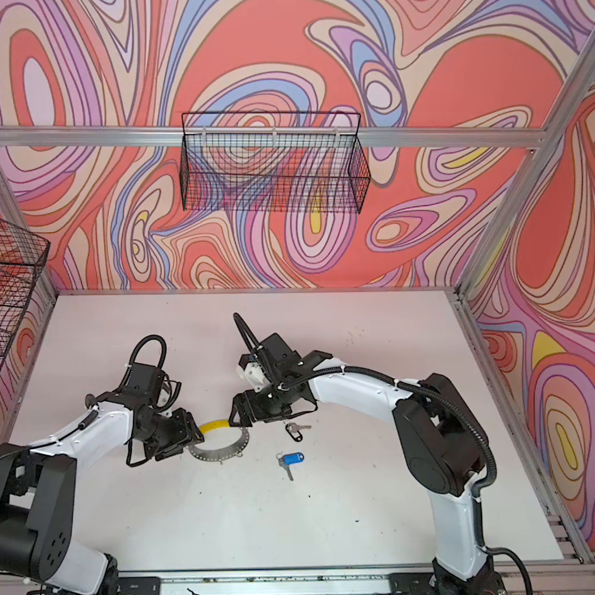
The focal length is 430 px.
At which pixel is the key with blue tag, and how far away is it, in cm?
(296, 458), 91.9 cm
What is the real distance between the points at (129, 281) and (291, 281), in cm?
47.4
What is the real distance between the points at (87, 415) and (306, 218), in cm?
76.8
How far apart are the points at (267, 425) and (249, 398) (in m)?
0.15
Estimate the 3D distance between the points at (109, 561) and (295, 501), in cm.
37.0
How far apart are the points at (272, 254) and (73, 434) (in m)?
0.81
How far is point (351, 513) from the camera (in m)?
0.87
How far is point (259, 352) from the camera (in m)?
0.81
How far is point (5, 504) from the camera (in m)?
0.48
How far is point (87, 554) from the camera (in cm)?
60.4
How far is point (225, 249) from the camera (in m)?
1.19
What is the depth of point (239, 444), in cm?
94.1
